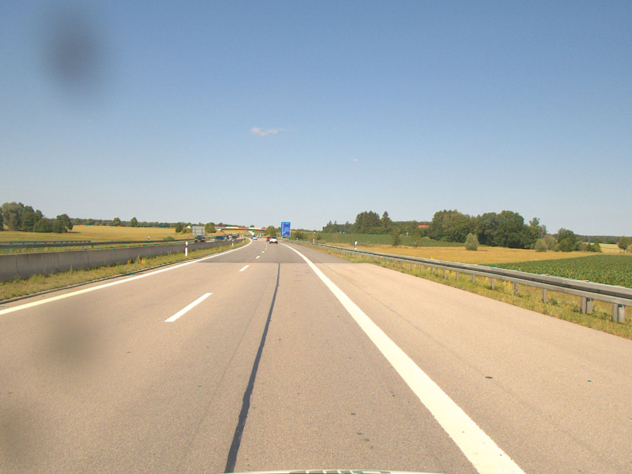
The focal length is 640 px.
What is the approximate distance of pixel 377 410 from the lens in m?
5.78

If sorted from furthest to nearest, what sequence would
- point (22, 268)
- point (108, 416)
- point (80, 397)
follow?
point (22, 268)
point (80, 397)
point (108, 416)

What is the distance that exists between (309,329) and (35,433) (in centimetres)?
625

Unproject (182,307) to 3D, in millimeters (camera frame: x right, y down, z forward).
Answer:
(-2998, 1504, 14242)

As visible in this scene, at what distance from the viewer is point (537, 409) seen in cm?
588

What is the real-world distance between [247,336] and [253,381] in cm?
329

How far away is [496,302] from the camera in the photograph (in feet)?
52.3

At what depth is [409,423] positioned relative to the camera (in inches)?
216

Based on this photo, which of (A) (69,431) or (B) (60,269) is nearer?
(A) (69,431)

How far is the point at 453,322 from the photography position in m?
12.1

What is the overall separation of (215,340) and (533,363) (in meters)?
4.57

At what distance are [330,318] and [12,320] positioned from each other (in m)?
5.99

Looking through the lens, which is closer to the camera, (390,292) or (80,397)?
(80,397)

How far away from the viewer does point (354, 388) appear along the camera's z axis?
6.66 meters

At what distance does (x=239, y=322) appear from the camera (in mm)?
11964

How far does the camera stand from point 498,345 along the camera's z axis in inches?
374

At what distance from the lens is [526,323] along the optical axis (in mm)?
11958

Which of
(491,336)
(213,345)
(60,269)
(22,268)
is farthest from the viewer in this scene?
(60,269)

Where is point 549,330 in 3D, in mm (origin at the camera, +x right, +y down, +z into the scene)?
(3980, 1529, 10957)

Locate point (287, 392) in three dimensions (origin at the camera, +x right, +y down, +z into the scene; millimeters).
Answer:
(-292, 1506, 6501)

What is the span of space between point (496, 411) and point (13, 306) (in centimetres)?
1222

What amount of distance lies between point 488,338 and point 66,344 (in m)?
6.37

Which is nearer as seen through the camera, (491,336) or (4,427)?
(4,427)
